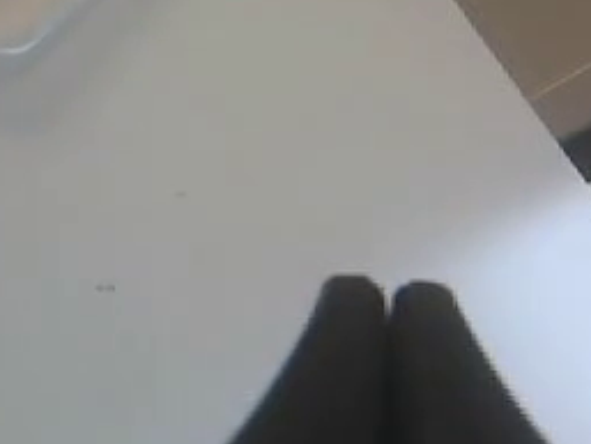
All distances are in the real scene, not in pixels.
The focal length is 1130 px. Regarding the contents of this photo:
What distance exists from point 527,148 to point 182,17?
0.288 m

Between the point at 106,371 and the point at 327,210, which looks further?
the point at 327,210

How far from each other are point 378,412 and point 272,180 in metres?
0.348

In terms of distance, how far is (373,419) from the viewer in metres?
0.096

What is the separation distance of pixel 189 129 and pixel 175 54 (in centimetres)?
3.6

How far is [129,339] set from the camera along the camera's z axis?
34.5cm

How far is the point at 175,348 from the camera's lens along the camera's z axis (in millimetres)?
358

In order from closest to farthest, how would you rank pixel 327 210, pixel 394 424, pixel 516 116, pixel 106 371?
1. pixel 394 424
2. pixel 106 371
3. pixel 327 210
4. pixel 516 116

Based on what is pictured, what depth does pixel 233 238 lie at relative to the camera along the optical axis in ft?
1.332

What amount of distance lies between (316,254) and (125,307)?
0.109m

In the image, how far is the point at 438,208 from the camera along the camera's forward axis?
540 millimetres

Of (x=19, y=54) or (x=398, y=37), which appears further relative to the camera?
(x=398, y=37)

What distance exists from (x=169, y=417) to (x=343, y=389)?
25.0 cm

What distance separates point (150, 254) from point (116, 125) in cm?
4.9

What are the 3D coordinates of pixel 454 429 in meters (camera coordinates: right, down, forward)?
(0.013, 0.016, 0.092)

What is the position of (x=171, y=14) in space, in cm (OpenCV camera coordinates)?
(-4.9, -8.2, 45.0)

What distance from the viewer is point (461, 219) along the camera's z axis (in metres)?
0.554

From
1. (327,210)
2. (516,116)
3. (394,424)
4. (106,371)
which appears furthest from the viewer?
(516,116)

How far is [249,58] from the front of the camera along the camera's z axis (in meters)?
0.477

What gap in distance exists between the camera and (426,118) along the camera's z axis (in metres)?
0.583

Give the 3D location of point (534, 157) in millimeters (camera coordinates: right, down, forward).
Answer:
(144, -38, 675)

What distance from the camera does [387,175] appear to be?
1.698ft

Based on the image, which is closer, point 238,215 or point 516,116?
point 238,215
